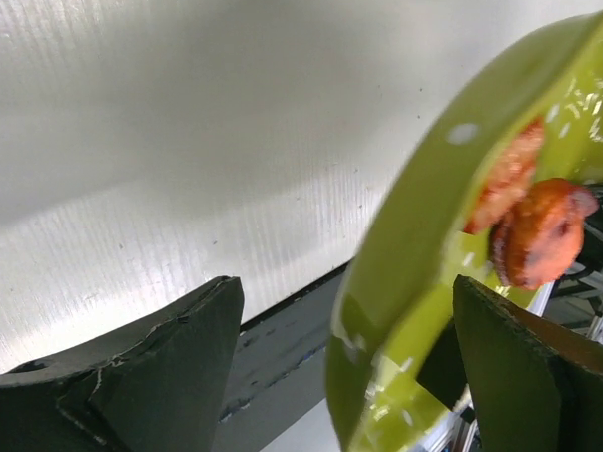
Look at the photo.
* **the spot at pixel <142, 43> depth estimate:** 0.166 m.
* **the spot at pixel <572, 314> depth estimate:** 2.473 m.
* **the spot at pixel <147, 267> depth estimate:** 0.207 m.
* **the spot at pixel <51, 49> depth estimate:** 0.150 m.
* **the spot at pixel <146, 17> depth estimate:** 0.163 m.
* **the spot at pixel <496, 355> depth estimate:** 0.100 m.
